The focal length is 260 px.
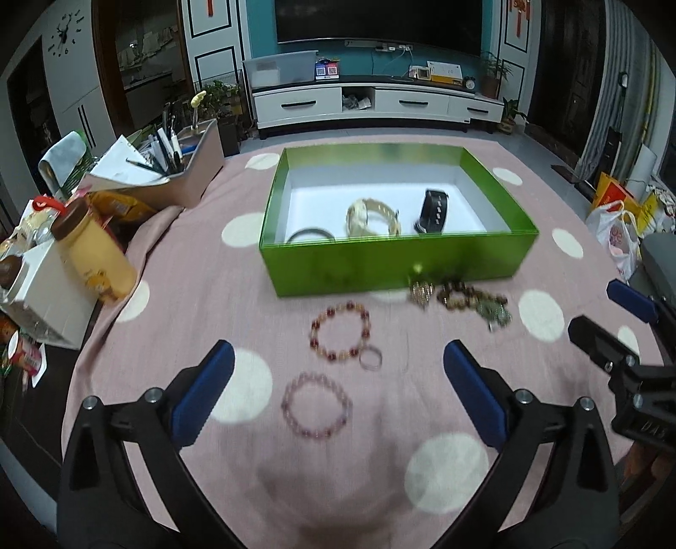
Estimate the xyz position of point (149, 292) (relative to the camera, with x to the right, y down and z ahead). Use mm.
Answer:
(-238, 32, 264)

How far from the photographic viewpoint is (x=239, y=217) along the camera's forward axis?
1.156 feet

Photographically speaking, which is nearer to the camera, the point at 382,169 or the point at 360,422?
the point at 360,422

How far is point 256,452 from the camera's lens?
160mm

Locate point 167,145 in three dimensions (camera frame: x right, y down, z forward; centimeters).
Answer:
(-29.2, -20.9, 33.8)

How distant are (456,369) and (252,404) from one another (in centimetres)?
16.9

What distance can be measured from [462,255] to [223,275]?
25.7 centimetres

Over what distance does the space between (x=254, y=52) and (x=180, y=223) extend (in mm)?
1901

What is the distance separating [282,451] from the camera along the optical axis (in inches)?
6.36

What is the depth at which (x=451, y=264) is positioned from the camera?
0.23m

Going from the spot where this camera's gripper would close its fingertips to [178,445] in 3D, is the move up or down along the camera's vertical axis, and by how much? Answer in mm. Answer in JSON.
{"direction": "down", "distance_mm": 18}

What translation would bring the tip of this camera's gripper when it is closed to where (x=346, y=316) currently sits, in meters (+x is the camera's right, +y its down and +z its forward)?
(0.008, 0.011, 0.113)

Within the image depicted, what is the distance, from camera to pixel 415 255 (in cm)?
22.1

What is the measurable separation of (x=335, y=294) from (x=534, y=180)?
528 mm

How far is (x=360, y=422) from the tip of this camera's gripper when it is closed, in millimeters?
101

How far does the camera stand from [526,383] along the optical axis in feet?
0.59

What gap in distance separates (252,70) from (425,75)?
53.03 inches

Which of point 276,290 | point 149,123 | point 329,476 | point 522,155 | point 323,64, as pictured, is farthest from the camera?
point 149,123

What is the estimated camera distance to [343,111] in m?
1.62

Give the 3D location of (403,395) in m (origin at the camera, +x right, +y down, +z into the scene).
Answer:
(0.054, 0.105, 0.191)

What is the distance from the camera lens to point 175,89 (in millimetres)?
2465

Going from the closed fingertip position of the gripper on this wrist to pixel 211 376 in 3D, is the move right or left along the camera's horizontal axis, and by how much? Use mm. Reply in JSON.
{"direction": "left", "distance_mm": 48}

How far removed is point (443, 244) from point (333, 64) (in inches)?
73.20

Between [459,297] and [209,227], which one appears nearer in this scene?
[459,297]

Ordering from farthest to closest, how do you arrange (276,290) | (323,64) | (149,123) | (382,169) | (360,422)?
(149,123) > (323,64) > (382,169) > (276,290) > (360,422)

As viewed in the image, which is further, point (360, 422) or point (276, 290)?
point (276, 290)

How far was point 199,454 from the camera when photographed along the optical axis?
15.2cm
